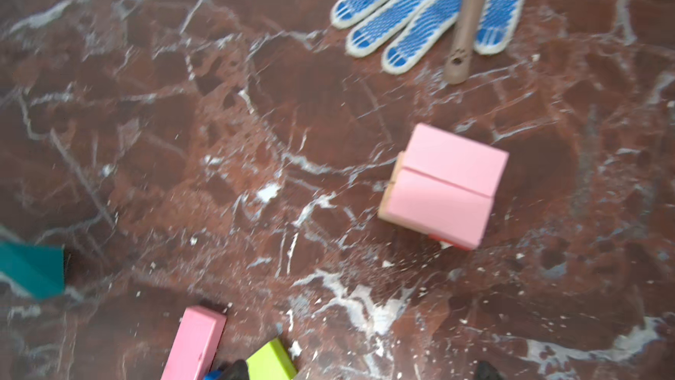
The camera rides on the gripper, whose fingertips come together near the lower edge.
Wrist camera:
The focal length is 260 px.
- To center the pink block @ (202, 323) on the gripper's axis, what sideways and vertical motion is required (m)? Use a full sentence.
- Aligning the claw with the pink block @ (202, 323) in the gripper's frame takes 0.119 m left and 0.068 m down.
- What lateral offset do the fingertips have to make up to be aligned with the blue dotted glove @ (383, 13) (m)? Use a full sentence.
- Taken left-right from the claw, the blue dotted glove @ (383, 13) is located 0.027 m right.
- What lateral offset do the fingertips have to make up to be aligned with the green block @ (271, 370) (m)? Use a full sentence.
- Taken left-right from the claw, the green block @ (271, 370) is located 0.061 m left.
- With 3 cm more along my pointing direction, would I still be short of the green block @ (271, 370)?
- yep
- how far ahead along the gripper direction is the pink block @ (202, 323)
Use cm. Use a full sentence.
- The forward offset of the pink block @ (202, 323) from the gripper's fingertips along the gripper's axis is 8.7 cm.
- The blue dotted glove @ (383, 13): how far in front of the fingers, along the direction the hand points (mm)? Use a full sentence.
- Looking down the gripper's axis, the fingertips are behind the blue dotted glove @ (383, 13) by 235 mm.
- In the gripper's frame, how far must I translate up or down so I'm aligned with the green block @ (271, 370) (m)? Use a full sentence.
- In the gripper's own frame, the vertical correction needed to align with the green block @ (271, 370) is 0.086 m down.
